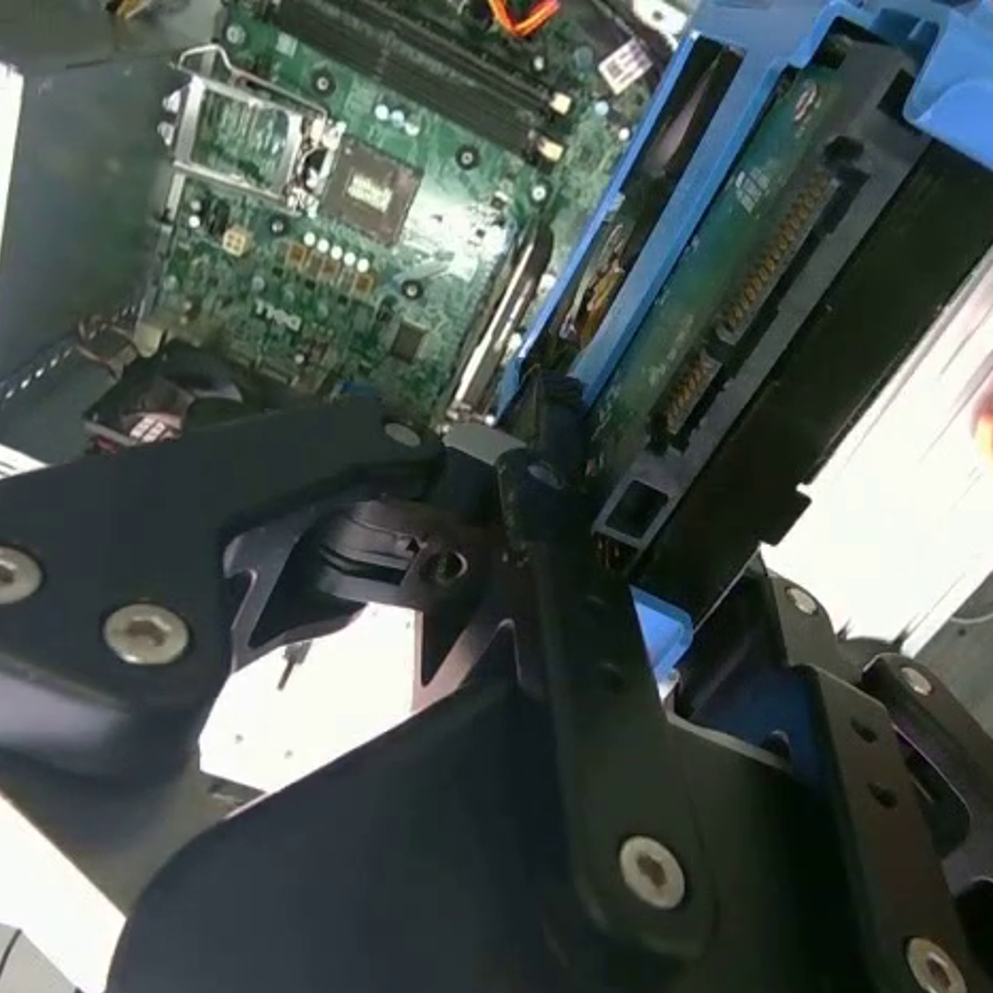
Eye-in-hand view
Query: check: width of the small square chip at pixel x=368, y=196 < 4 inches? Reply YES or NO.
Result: YES
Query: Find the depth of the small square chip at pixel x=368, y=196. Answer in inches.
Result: 17
